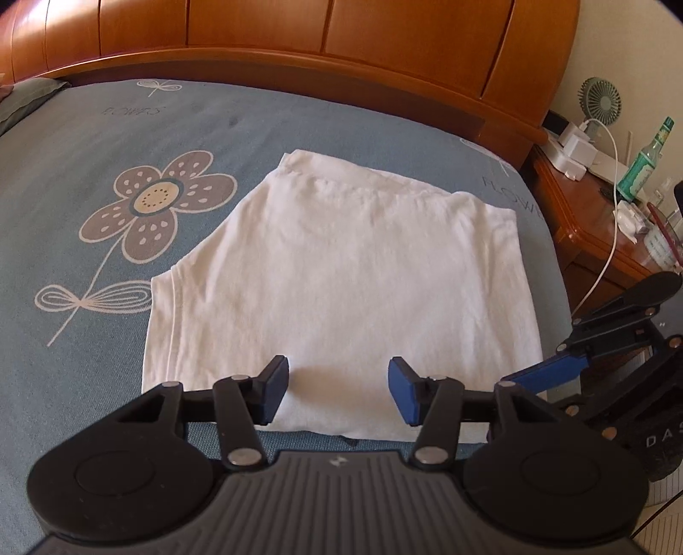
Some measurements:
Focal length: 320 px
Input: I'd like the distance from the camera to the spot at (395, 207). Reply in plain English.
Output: The camera is separated from the spot at (395, 207) by 11 inches.
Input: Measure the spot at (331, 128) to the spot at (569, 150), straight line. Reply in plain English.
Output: The spot at (331, 128) and the spot at (569, 150) are 17 inches apart.
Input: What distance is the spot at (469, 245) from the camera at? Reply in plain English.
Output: In this image, the depth of the spot at (469, 245) is roughly 10 inches.
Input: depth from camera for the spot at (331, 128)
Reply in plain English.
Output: The z-distance from the camera to the spot at (331, 128) is 15 inches.
